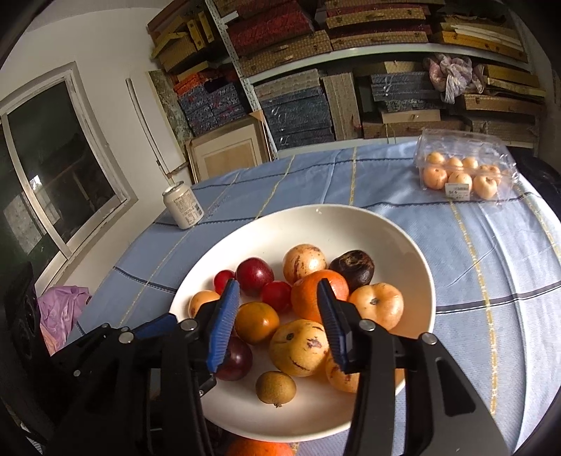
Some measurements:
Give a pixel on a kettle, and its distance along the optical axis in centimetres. This image doesn't seem to have a kettle in it.
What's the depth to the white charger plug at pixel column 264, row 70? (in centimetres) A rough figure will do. I can't answer that: there isn't a white charger plug in the photo.
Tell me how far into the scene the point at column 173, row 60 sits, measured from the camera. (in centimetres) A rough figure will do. 106 centimeters
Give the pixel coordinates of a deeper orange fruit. column 305, row 296
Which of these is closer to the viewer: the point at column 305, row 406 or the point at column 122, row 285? the point at column 305, row 406
